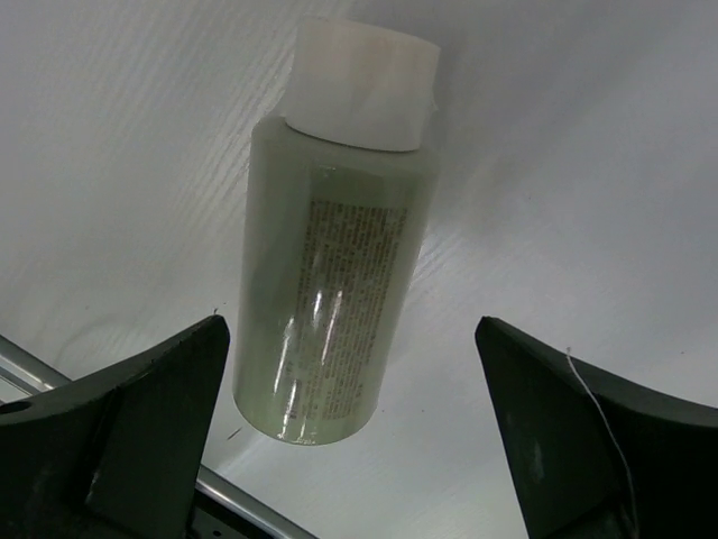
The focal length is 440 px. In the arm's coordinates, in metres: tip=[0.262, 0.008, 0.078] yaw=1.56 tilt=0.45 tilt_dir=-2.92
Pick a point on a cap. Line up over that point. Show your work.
Cap: pixel (360, 90)
Where the gripper would land: (357, 321)
Error right in the picture: about -0.001 m
Error up in the picture: about 0.075 m
Picture right, in the arm's axes = (cos(yaw), sin(yaw)) = (cos(1.56), sin(1.56)) = (0.011, 1.000)
Picture up, in the arm's axes = (-sin(yaw), cos(yaw)) = (-1.000, 0.011)
Move = error right * picture right + error up * picture up = -0.001 * (0.011, 1.000) + 0.075 * (-1.000, 0.011) = (-0.075, 0.000) m
Target = tip + move = (0.262, 0.008) + (-0.075, 0.000) = (0.187, 0.008) m
Distance to move = sqrt((-0.075)^2 + 0.000^2) = 0.075 m
Already lined up (within 0.02 m)? 0.075 >= 0.02, so no
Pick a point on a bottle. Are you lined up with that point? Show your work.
Bottle: pixel (342, 173)
Where the gripper would land: (357, 321)
Error right in the picture: about -0.005 m
Error up in the picture: about 0.053 m
Picture right, in the arm's axes = (cos(yaw), sin(yaw)) = (cos(1.56), sin(1.56)) = (0.011, 1.000)
Picture up, in the arm's axes = (-sin(yaw), cos(yaw)) = (-1.000, 0.011)
Move = error right * picture right + error up * picture up = -0.005 * (0.011, 1.000) + 0.053 * (-1.000, 0.011) = (-0.053, -0.004) m
Target = tip + move = (0.262, 0.008) + (-0.053, -0.004) = (0.209, 0.004) m
Distance to move = sqrt((-0.053)^2 + (-0.004)^2) = 0.053 m
Lined up (within 0.02 m)? 0.053 >= 0.02, so no
